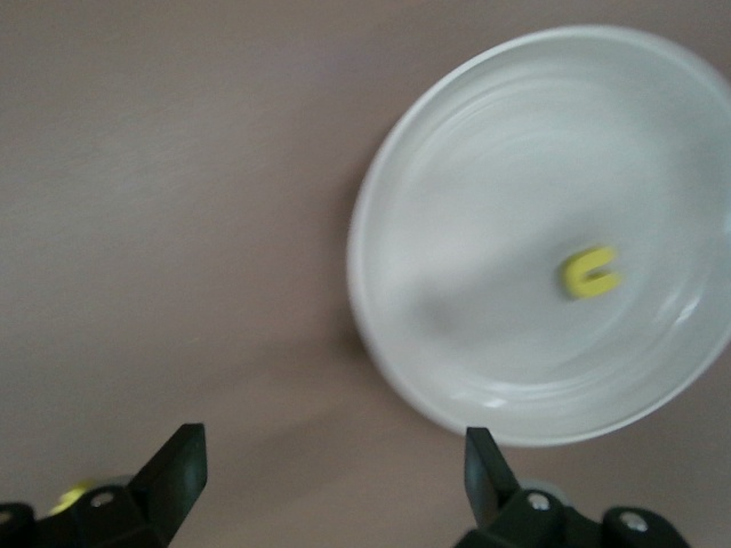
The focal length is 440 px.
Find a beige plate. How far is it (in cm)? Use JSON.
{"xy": [457, 377], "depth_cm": 23.8}
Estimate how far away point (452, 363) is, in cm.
23.7
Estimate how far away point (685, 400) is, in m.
0.256
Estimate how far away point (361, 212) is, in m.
0.196
